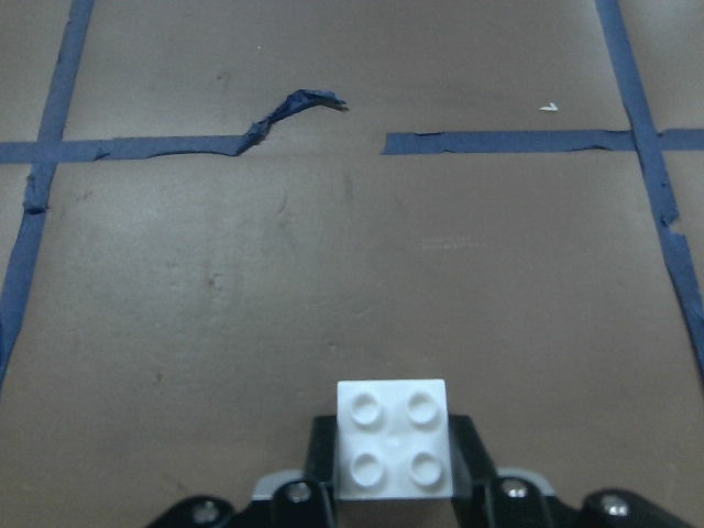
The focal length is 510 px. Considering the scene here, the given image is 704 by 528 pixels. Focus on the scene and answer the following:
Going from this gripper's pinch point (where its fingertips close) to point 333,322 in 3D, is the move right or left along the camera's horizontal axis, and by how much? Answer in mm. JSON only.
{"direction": "left", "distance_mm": 19}

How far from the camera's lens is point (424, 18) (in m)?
0.23

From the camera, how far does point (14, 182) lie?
0.661ft

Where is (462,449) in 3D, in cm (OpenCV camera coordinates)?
(2.9, 4.9, 13.6)

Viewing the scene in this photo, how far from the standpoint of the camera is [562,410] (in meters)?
0.17

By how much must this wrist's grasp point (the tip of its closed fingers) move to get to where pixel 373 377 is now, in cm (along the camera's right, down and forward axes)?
(-0.5, -1.9, 1.3)

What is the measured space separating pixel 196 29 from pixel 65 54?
58 mm

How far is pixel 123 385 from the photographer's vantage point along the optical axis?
173 millimetres

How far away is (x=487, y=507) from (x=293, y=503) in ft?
0.14

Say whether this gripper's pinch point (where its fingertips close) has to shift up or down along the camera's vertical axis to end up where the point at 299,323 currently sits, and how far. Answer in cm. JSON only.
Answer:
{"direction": "up", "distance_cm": 3.7}

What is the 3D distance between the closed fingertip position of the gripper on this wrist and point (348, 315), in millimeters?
47

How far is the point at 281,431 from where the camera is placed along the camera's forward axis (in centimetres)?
16.7

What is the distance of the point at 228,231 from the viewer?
0.634 ft

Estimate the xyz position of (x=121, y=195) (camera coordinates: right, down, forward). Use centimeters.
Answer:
(-9.1, -2.7, 19.9)

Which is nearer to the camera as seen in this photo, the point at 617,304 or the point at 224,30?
the point at 617,304

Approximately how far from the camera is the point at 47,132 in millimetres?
210

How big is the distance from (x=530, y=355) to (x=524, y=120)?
0.10 meters

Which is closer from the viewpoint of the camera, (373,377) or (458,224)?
(373,377)

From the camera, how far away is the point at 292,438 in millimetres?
167

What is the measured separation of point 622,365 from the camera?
0.573 feet

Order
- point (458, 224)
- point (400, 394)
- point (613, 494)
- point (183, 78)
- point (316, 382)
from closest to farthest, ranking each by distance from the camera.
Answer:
point (613, 494) → point (400, 394) → point (316, 382) → point (458, 224) → point (183, 78)

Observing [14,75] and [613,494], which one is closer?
[613,494]

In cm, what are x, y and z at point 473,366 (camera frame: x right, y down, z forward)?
(4.1, 3.5, 17.5)

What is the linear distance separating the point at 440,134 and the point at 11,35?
0.649 feet

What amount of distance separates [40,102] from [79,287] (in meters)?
0.09

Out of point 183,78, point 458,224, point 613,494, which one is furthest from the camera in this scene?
point 183,78

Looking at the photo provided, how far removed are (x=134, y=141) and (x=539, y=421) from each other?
0.19 meters
